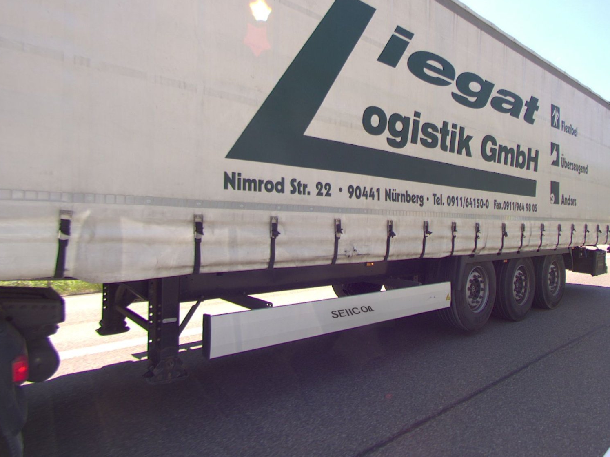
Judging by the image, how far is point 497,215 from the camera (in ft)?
17.3

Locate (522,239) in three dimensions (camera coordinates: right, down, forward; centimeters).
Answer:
(315, 15, 575)

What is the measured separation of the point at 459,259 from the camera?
4947 mm

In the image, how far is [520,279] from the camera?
5.97 meters

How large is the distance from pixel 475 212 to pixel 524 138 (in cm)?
182

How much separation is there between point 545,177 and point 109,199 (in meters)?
6.31

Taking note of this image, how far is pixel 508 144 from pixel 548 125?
4.82 ft

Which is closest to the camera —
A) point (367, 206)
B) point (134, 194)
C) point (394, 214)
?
point (134, 194)

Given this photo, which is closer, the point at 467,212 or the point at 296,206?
the point at 296,206

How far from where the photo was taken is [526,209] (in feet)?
19.1

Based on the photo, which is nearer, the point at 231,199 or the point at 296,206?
the point at 231,199

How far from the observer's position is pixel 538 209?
20.0ft

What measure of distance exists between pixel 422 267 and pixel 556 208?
332 centimetres

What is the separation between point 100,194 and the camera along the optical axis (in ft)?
7.45

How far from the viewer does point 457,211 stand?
15.3 ft

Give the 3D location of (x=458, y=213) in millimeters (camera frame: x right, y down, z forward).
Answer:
(1812, -172, 4682)

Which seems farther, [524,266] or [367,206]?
[524,266]

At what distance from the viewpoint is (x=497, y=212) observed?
5.23 m

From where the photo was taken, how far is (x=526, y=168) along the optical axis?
230 inches

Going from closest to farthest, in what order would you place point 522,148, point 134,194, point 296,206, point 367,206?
point 134,194 → point 296,206 → point 367,206 → point 522,148

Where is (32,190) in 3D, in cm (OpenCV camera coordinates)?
(-136, -18, 208)

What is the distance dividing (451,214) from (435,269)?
93cm

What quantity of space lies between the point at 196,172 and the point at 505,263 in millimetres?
4897
